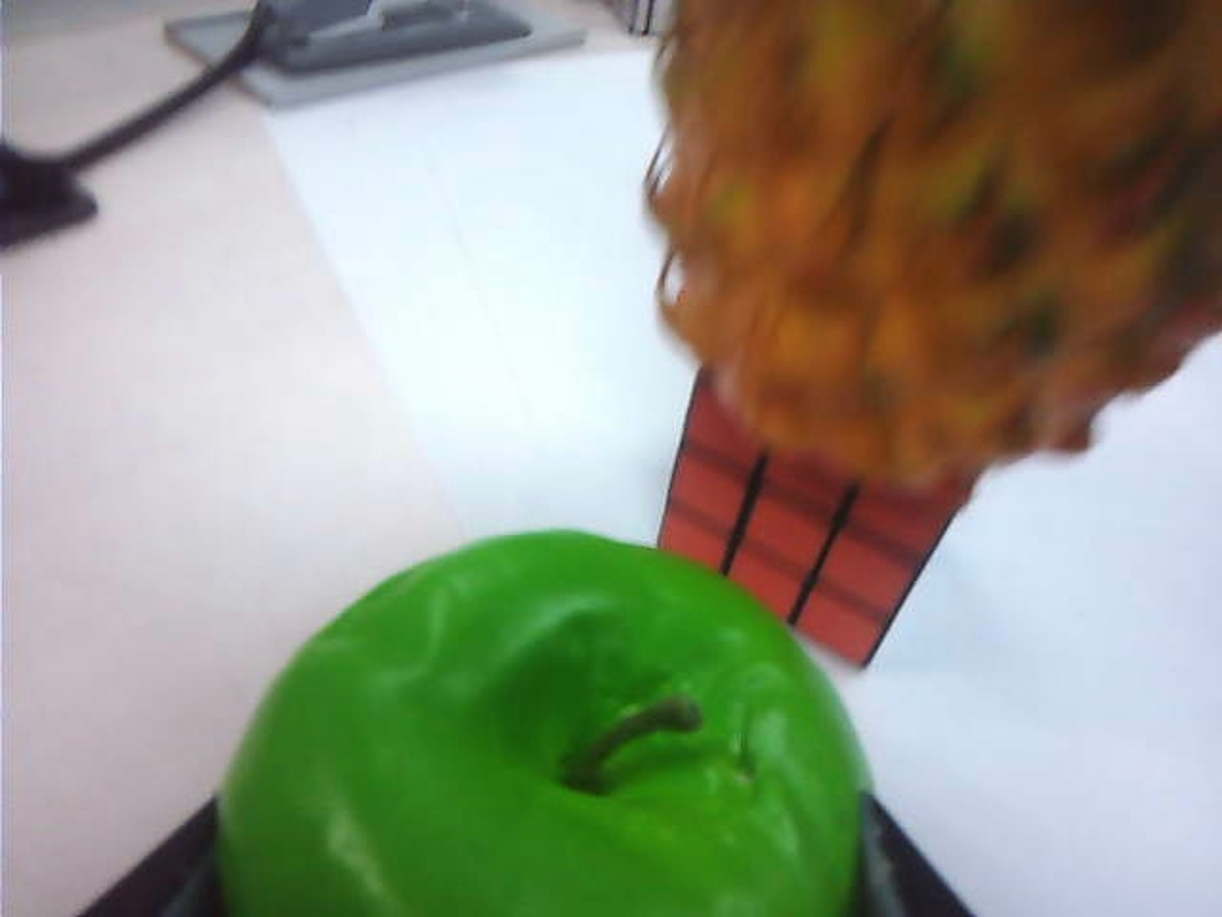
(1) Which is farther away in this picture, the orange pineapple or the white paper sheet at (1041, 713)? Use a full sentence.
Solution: Depth comparison of the orange pineapple and the white paper sheet at (1041, 713): the farther is the white paper sheet.
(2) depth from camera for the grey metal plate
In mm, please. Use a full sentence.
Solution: In camera coordinates, the grey metal plate has a depth of 388 millimeters.
